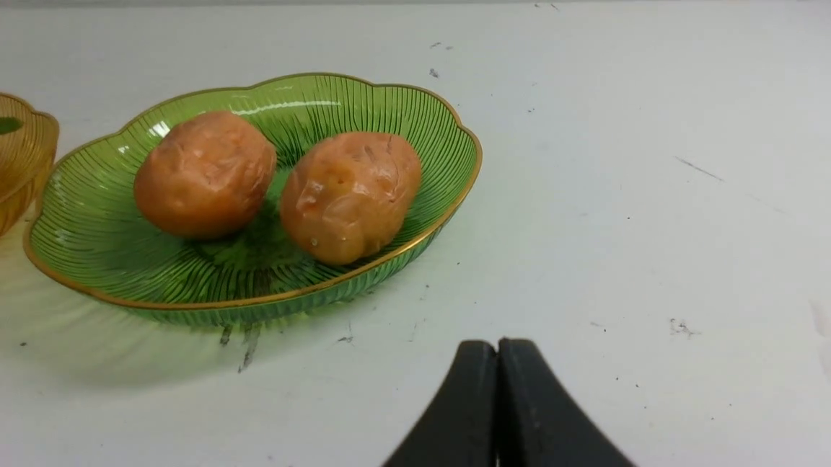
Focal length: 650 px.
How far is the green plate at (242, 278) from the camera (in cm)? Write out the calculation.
Actual size ≈ 23.6 cm
Edges: (24, 241), (480, 163)
Size in the image = √((480 - 24)² + (241 - 163)²) = 463 px
Depth = focal length · actual size / size in the image = 650 · 23.6 / 463 = 33.1 cm
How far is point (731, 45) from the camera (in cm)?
61.2
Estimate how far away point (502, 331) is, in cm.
32.2
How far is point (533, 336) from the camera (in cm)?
31.8
